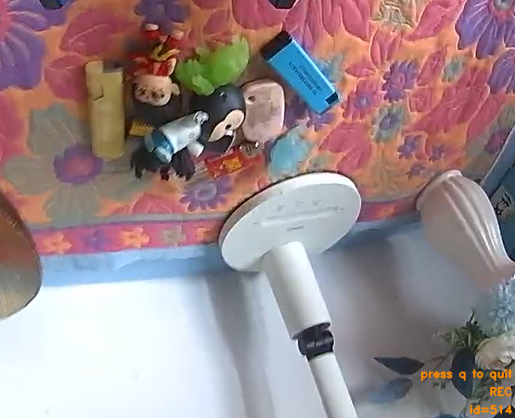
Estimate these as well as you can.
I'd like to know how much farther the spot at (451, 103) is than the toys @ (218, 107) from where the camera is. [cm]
13.5 cm

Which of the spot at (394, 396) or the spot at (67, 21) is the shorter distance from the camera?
the spot at (67, 21)

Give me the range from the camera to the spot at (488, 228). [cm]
46.4 cm

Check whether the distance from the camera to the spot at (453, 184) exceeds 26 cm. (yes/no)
yes

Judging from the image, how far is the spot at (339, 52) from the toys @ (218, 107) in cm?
10.6 cm

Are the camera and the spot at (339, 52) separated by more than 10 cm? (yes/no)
yes

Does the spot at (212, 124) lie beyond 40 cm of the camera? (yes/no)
no

